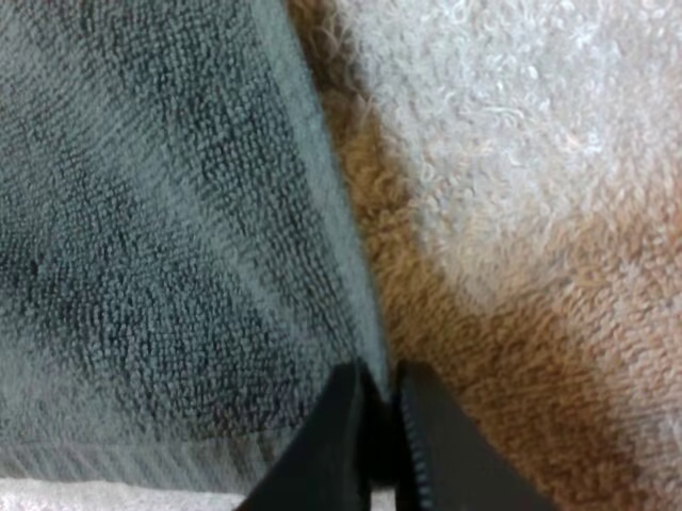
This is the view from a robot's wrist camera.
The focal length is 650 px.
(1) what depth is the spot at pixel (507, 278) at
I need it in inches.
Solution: 5.1 inches
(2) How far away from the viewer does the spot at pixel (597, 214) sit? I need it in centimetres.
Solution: 12.2 centimetres
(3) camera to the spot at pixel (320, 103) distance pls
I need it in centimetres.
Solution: 13.3 centimetres
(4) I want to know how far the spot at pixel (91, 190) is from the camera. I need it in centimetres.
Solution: 15.1 centimetres
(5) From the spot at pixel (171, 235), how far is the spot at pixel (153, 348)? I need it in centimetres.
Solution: 2.7 centimetres
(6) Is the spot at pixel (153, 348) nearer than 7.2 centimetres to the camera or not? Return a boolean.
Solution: false
